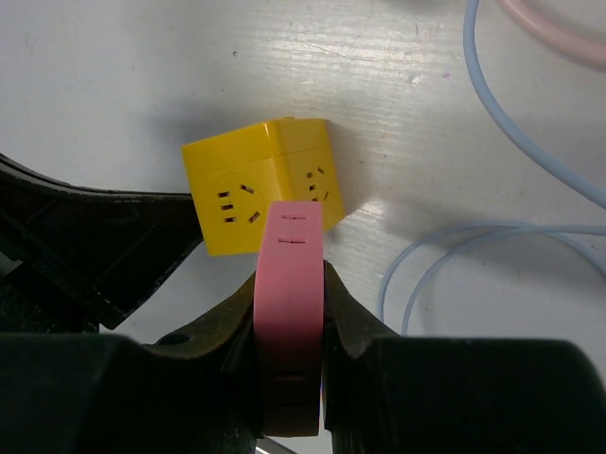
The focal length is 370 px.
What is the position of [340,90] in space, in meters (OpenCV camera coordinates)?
(0.016, -0.073, 0.201)

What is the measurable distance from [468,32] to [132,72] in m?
0.219

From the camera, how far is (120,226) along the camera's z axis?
0.575 feet

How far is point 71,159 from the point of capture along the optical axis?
0.313 m

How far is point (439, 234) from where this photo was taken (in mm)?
198

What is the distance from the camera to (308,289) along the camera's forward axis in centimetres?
8.8

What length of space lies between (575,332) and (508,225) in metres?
0.063

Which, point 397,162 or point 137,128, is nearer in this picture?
point 397,162

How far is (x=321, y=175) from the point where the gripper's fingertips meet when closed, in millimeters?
63

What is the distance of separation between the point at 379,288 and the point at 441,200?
6.5 centimetres

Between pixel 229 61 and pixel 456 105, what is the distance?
0.443 ft

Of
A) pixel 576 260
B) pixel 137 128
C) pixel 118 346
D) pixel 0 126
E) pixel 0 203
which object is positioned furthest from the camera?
pixel 0 126

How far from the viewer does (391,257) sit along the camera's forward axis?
21.4 cm

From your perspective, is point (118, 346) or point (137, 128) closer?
point (118, 346)

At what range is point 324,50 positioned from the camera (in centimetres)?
19.9

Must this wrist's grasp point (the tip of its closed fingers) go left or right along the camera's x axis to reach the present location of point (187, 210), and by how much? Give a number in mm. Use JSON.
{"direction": "left", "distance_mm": 60}

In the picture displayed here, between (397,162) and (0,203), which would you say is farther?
(397,162)

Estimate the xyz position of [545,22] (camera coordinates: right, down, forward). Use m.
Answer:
(0.100, -0.086, 0.156)

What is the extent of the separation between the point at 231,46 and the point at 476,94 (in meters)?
0.142

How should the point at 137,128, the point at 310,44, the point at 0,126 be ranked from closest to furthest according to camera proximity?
the point at 310,44 → the point at 137,128 → the point at 0,126

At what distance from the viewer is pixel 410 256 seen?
209mm

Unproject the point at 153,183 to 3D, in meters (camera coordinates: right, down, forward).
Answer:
(-0.118, -0.032, 0.279)

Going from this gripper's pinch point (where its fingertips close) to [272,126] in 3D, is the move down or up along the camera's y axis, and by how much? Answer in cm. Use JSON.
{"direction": "up", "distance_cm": 6.1}

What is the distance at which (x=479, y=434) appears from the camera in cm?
2.9

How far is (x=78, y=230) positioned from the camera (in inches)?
6.50

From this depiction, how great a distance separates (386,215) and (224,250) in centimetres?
9.0

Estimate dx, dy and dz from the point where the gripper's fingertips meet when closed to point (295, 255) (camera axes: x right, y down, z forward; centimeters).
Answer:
(0.2, -1.0, -5.2)
